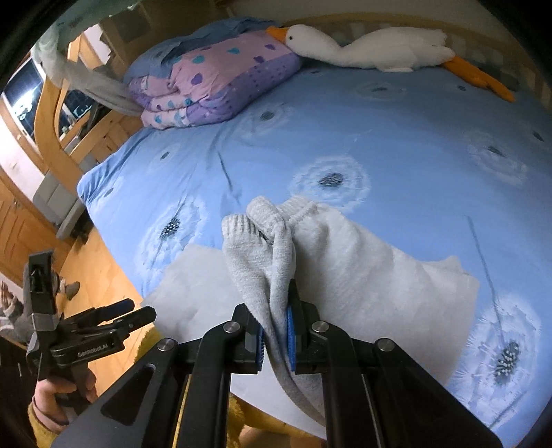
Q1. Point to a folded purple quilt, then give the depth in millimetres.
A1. (214, 86), 496 mm

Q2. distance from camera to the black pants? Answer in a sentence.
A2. No black pants in view, so I can't say.

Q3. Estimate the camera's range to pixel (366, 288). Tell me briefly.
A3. Somewhere near 146 mm.

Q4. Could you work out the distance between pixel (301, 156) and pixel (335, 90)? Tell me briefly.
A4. Roughly 341 mm in a straight line.

